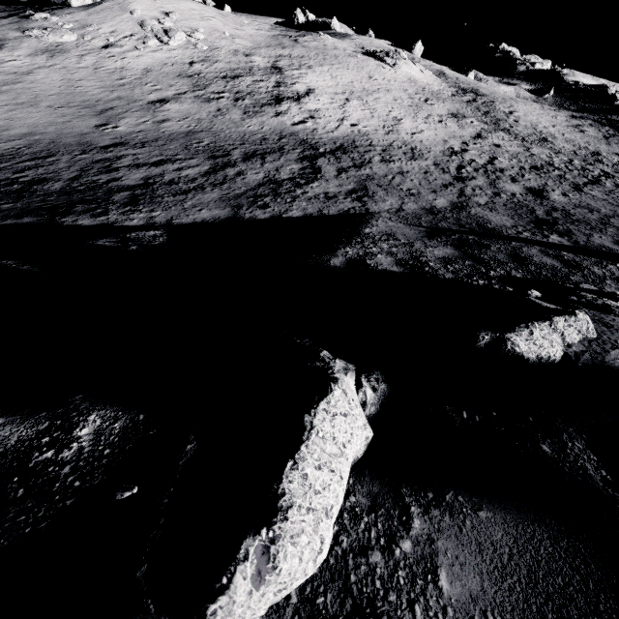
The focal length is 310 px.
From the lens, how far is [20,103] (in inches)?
582

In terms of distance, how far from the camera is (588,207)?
37.7 ft

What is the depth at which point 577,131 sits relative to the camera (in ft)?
94.0

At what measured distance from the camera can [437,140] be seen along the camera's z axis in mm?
19062

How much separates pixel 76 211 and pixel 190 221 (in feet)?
8.88

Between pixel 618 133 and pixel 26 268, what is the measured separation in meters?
44.4

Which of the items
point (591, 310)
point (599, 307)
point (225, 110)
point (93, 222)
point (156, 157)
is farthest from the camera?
point (225, 110)

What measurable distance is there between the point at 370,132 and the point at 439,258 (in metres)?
15.6

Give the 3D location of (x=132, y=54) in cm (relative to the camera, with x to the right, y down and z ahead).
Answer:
(-1223, -1756, 2133)

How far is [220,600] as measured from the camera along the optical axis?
0.71 metres

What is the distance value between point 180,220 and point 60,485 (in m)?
7.30

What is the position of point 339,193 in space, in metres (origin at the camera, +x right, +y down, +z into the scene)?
(1.05, -3.96, 10.62)

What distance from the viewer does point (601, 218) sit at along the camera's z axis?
10.4m

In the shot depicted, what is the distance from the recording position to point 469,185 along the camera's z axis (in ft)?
42.1

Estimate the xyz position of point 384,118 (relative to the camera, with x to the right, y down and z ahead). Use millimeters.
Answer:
(5146, -13115, 21250)

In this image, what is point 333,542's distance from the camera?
1.35 m

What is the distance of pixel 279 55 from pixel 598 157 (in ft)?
87.9

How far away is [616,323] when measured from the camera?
282 centimetres

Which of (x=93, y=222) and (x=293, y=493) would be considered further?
(x=93, y=222)

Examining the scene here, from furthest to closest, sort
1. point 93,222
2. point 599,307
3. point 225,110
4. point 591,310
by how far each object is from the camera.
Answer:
point 225,110 → point 93,222 → point 599,307 → point 591,310

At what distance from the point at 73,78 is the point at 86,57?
4.10m

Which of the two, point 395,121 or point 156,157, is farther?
point 395,121
